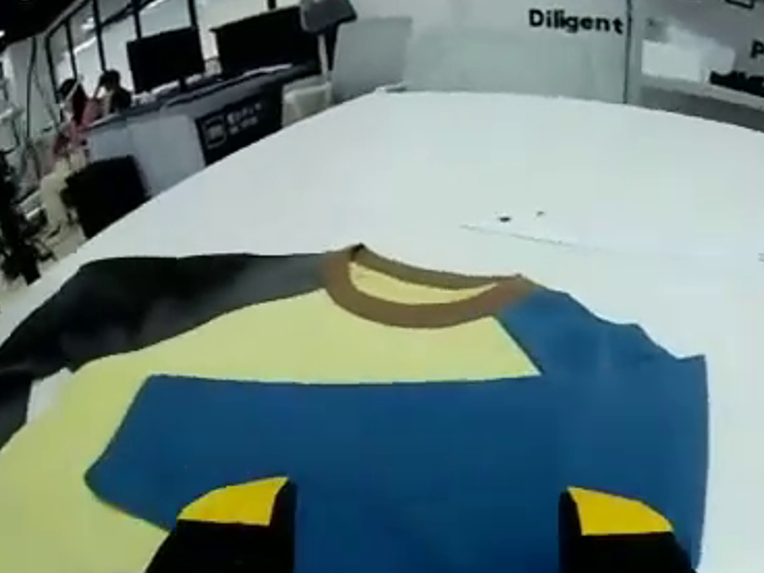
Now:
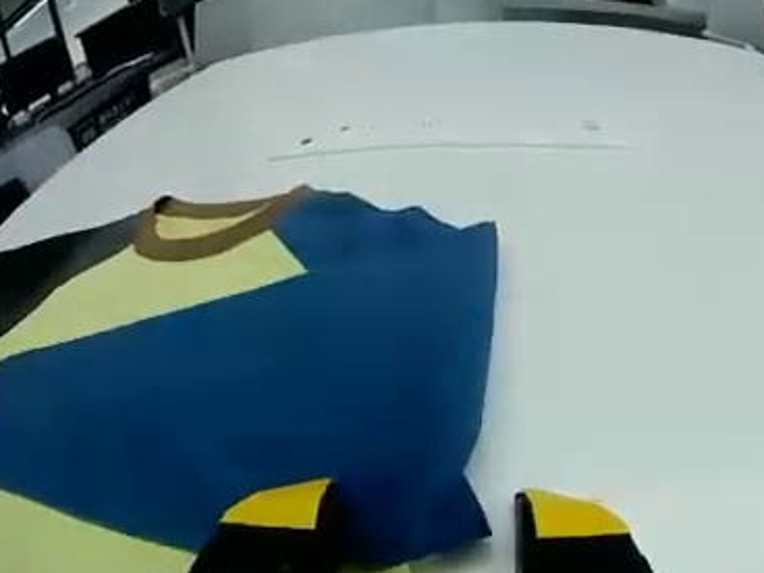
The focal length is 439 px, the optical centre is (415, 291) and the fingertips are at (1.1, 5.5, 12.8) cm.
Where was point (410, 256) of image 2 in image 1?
[635, 379]
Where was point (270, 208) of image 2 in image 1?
[491, 292]
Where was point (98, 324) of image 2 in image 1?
[283, 372]
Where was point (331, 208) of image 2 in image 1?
[554, 308]
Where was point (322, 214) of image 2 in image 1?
[547, 313]
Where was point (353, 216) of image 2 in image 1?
[578, 322]
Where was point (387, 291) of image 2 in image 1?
[621, 411]
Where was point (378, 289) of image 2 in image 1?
[613, 407]
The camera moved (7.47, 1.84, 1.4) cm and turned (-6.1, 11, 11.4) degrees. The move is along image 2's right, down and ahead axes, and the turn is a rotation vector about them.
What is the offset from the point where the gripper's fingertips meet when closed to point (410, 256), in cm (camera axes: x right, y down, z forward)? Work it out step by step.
In image 1: (635, 379)
Lens distortion: too large to triangulate
Depth by eye ≈ 20.1 cm
Right of the camera = (x - centre x) · depth / focal length = (410 - 415) · 20.1 / 439 = -0.2 cm
Down from the camera = (y - centre y) · depth / focal length = (256 - 291) · 20.1 / 439 = -1.6 cm
From the fingertips = (right, down, depth) - fingertips = (-0.2, -1.6, 20.1) - (1.1, 5.5, 12.8) = (-1.3, -7.1, 7.3) cm
Between the fingers? no
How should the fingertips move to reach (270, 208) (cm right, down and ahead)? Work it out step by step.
In image 1: (491, 292)
Lens distortion: small
With the camera's turn undone = (491, 292) rotated by (6.1, -11, -11.4) degrees = (401, 239)
Parallax in x = 401 - 270 = 131 px
Pixels from centre = 401 - 415 = -14 px
Depth = (focal length · move right - pixels from centre · move ahead) / parallax = (439 · 7.47 - (-14) · 1.4) / 131 = (3279.33 - (-19.6)) / 131 = 3298.93 / 131 = 25.2 cm
Right of the camera ≈ -8.8 cm
Down from the camera ≈ -5.0 cm
From the fingertips = (right, down, depth) - fingertips = (-8.8, -5.0, 25.2) - (1.1, 5.5, 12.8) = (-9.9, -10.5, 12.4) cm
Between the fingers? no
